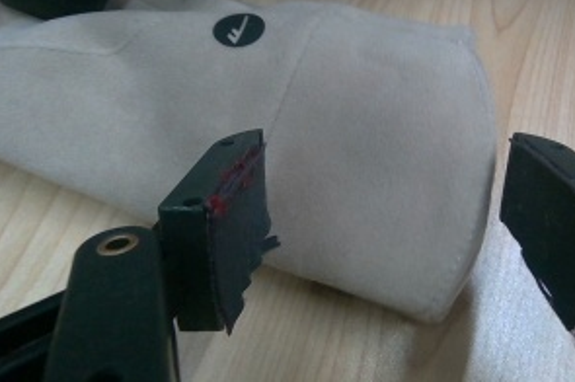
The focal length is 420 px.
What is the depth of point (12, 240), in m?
0.119
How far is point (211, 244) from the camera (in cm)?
6.4
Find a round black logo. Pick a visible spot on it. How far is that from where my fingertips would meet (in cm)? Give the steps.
Where the fingertips would meet: at (383, 176), depth ≈ 11.4 cm
Round black logo: at (238, 30), depth ≈ 11.2 cm
Ahead = object depth − fingertip depth = 11.2 − 11.4 = -0.2 cm
Right of the fingertips ≈ -3.8 cm
Down from the fingertips ≈ -3.9 cm
Total distance = √(ahead² + right² + down²) = √((-0.2)² + (-3.8)² + (-3.9)²) = 5.4 cm
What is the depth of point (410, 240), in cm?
9.3
